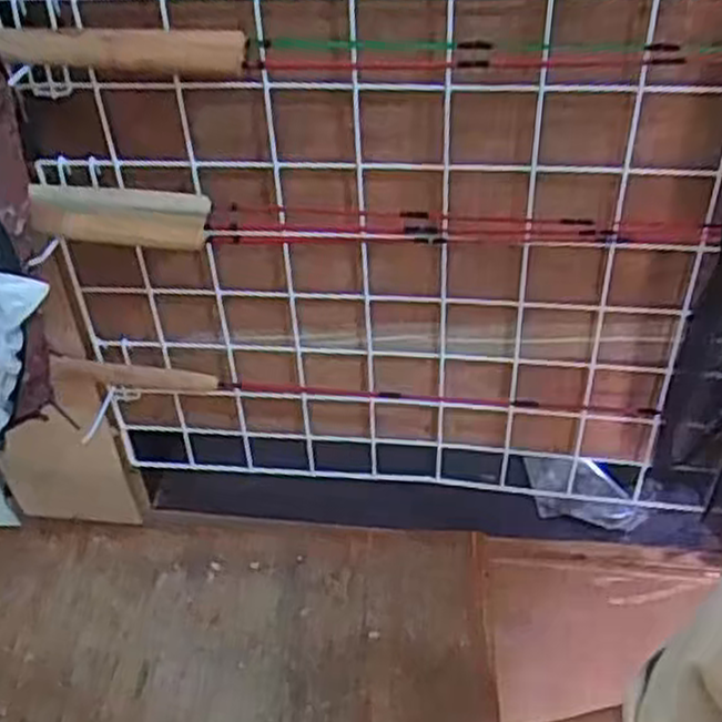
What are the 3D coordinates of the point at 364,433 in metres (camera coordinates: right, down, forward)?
(0.003, 0.064, 0.797)

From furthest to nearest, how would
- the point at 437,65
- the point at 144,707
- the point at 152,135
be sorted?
the point at 144,707, the point at 152,135, the point at 437,65

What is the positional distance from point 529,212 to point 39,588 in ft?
1.661

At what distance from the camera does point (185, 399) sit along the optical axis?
0.794 metres

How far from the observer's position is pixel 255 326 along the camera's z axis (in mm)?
723

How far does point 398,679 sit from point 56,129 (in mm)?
477

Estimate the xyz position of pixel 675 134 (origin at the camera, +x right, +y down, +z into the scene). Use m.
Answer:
(0.201, -0.145, 0.576)

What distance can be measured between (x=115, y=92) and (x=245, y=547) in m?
0.398

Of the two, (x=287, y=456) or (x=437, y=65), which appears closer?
(x=437, y=65)

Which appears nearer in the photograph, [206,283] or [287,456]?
[206,283]

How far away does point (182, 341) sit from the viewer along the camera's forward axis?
2.419 ft

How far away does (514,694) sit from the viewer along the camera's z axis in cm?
101.2

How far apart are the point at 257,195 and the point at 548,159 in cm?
20.2

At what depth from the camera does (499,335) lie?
706mm

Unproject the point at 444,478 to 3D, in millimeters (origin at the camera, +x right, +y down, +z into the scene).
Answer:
(77, 109, 828)

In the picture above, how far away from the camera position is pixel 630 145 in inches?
23.25

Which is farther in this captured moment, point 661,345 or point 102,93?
point 661,345

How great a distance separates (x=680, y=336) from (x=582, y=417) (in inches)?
4.24

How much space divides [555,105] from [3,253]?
35.7cm

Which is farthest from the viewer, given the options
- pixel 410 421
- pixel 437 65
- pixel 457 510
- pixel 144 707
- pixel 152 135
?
pixel 457 510

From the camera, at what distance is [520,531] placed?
0.900 m

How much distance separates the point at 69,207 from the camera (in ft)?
1.961

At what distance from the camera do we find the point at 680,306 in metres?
0.667
